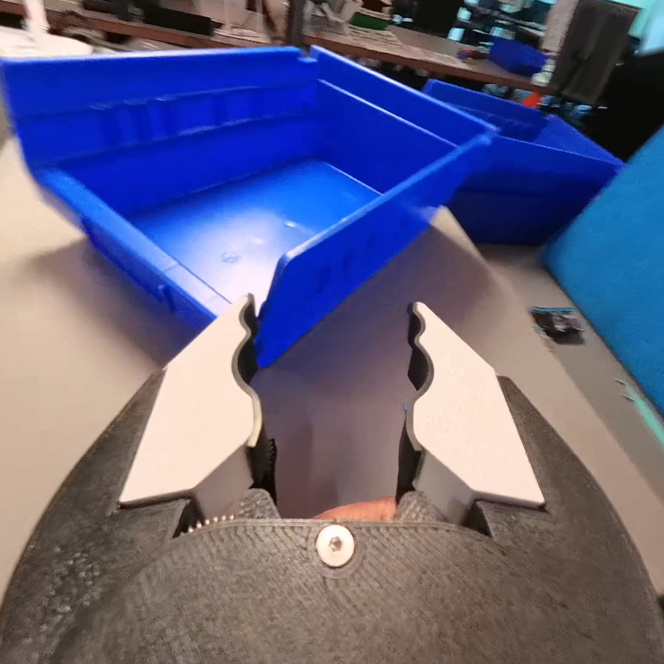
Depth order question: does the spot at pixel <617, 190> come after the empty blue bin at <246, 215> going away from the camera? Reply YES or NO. YES.
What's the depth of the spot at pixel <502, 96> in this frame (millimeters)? Approx. 2831 millimeters.
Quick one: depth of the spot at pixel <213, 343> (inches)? Approx. 4.0 inches.
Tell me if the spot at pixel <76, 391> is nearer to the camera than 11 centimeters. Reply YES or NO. NO.
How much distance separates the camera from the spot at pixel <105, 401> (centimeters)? Approx. 17.3 centimeters.
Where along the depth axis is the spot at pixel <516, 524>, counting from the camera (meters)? Approx. 0.058 meters.
